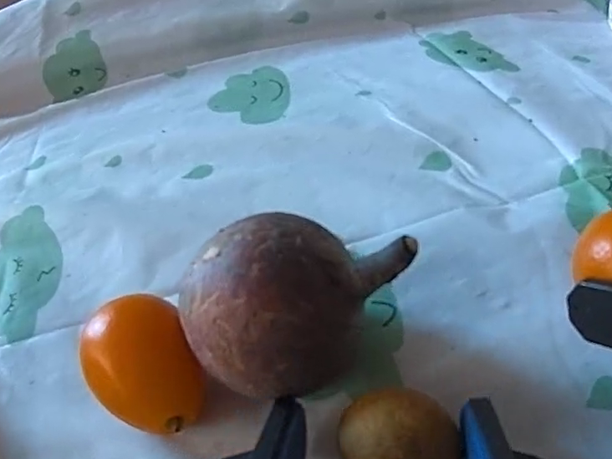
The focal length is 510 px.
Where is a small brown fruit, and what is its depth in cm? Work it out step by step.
Position in the image: (397, 442)
Edges: (341, 458), (457, 426)
Size in the image = sqrt((457 - 341)**2 + (458 - 426)**2) = 120 px
Actual size ~ 2.7 cm
Distance from the camera = focal length * actual size / size in the image = 510 * 2.7 / 120 = 11.5 cm
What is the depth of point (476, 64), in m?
0.265
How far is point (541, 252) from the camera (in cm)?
17.0
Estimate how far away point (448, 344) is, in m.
0.147
